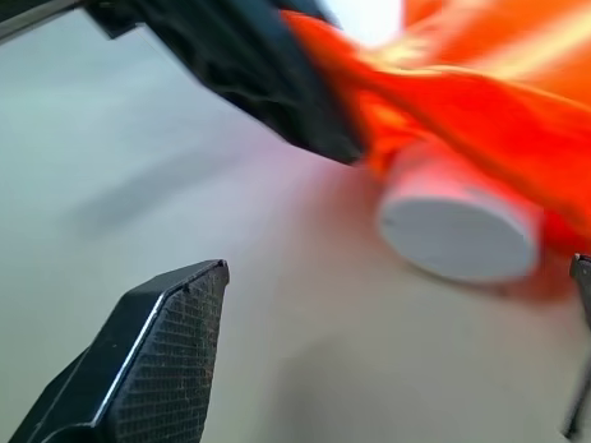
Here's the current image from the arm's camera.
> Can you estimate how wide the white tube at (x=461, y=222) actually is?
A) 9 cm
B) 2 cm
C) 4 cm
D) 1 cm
C
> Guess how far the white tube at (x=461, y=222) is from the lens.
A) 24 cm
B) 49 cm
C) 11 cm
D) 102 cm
C
